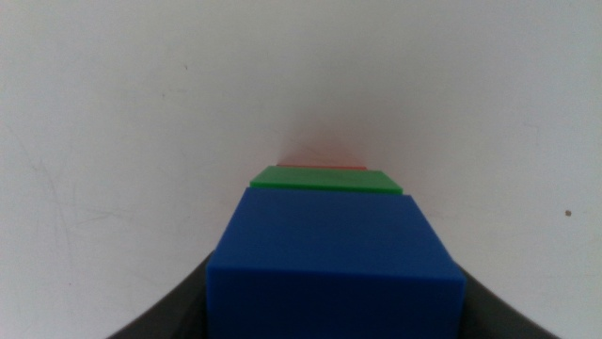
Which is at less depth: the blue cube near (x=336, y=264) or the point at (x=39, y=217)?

blue cube near (x=336, y=264)

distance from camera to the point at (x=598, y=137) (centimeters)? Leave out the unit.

23.0

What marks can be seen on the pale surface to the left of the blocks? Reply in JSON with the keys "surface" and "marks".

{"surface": "pale grey or white", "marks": "faint scratches and small dark specks"}

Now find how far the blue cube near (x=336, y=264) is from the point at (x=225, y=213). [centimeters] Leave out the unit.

14.6

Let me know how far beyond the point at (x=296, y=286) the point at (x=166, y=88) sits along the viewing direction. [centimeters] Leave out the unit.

13.9

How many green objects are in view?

There is one green object in view.

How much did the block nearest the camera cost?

I can't tell what it cost from a photo.

